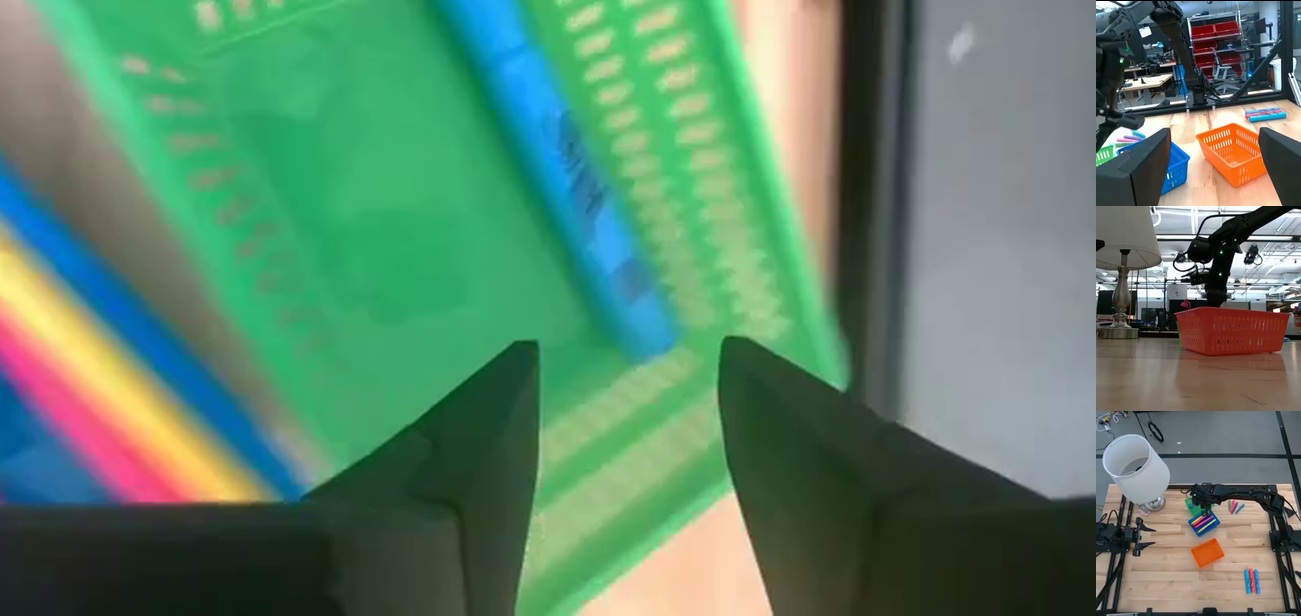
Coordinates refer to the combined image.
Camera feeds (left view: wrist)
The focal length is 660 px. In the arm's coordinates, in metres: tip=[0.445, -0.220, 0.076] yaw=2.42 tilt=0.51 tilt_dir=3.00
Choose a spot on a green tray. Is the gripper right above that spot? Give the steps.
Green tray: pixel (292, 168)
Going straight down, the gripper lands at: (489, 295)
Error right in the picture ≈ -0.050 m
Error up in the picture ≈ 0.034 m
Picture right, in the arm's axes = (cos(yaw), sin(yaw)) = (cos(2.42), sin(2.42)) = (-0.751, 0.661)
Picture up, in the arm's axes = (-sin(yaw), cos(yaw)) = (-0.661, -0.751)
Move = error right × picture right + error up × picture up = -0.050 × (-0.751, 0.661) + 0.034 × (-0.661, -0.751) = (0.015, -0.059) m
Goal = tip + move = (0.445, -0.220) + (0.015, -0.059) = (0.460, -0.279) m
Length of the move = √(0.015² + (-0.059)²) = 0.061 m
Lined up (within 0.02 m)? 0.061 ≥ 0.02, so no
